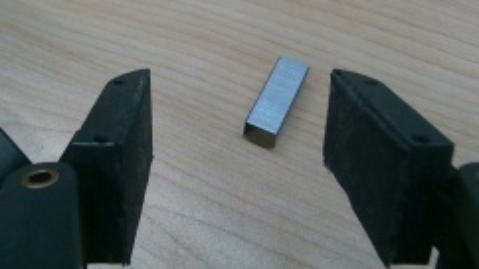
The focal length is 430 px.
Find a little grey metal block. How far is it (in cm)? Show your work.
Location: (266, 119)
Edges: (260, 94), (289, 107)
Size in the image = √((289 − 260)² + (107 − 94)²) = 32 px
True size ≈ 1.2 cm
Depth = focal length × true size ÷ size in the image = 430 × 1.2 ÷ 32 = 16.1 cm
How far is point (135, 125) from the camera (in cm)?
8.2
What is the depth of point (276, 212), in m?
0.145
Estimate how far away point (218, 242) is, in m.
0.140
